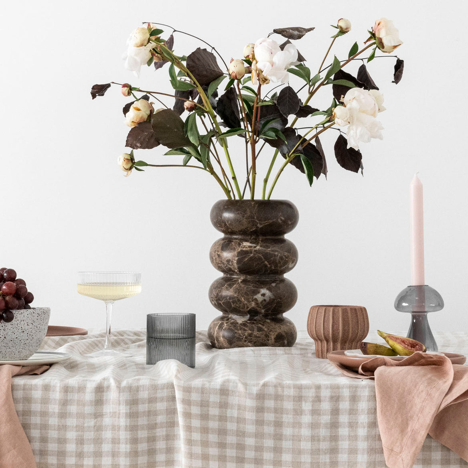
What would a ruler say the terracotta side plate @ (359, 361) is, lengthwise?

about 0.7 ft

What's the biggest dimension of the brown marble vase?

about 0.9 ft

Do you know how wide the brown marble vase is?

about 0.5 ft

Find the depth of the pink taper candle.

about 5.0 ft

